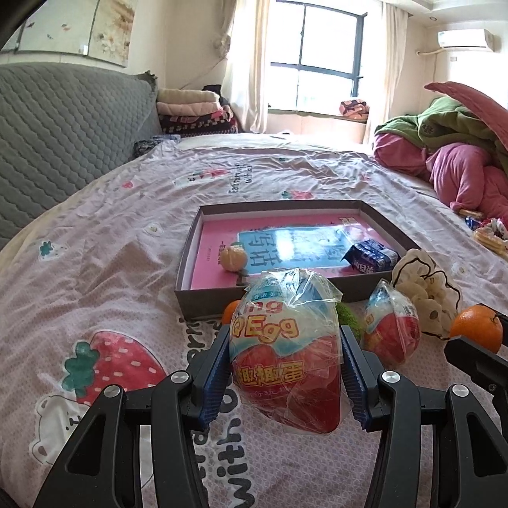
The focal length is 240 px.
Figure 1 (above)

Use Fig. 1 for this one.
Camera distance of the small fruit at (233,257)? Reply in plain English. From the lens, the small fruit at (233,257) is about 27.2 cm away.
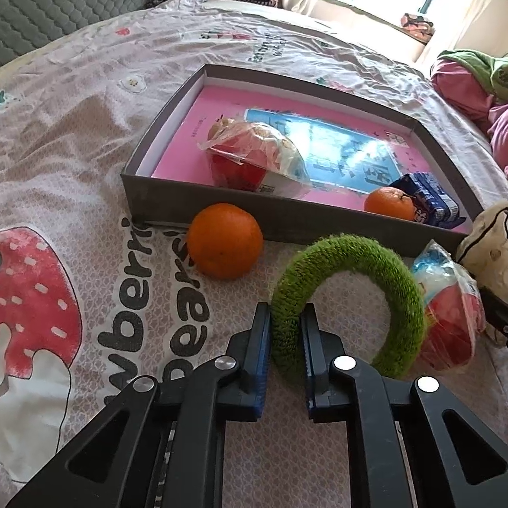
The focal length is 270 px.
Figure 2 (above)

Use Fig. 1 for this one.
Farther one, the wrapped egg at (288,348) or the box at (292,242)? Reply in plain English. Measured from the camera, the farther of the wrapped egg at (288,348) and the box at (292,242) is the box.
